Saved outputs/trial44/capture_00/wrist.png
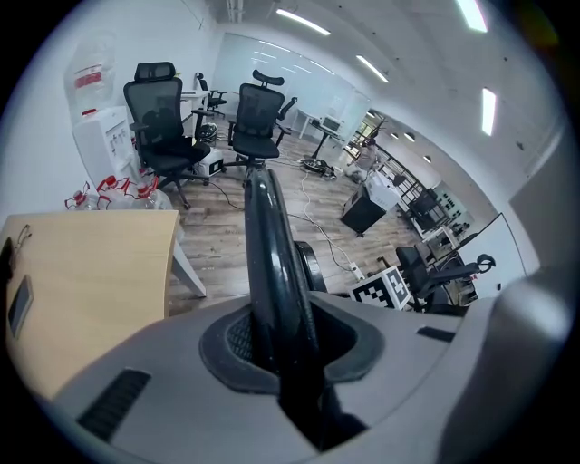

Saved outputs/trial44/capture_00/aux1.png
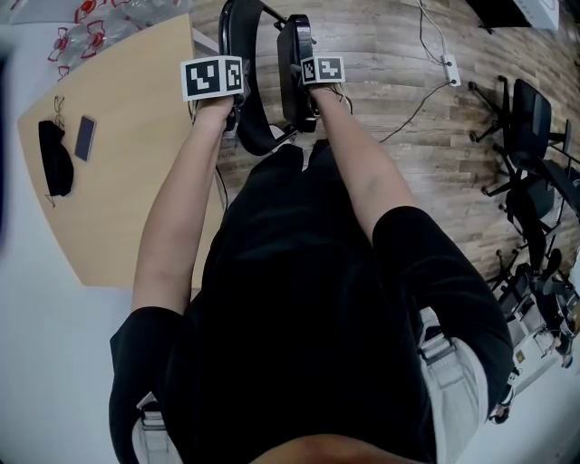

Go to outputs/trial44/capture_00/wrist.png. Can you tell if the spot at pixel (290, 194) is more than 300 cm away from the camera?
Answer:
no
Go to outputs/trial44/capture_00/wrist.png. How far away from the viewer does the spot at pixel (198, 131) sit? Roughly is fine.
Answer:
98 cm
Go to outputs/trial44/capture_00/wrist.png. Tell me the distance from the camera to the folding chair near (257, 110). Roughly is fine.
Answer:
128 cm
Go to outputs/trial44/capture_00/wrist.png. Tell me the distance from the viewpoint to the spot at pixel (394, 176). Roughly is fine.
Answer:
319 cm
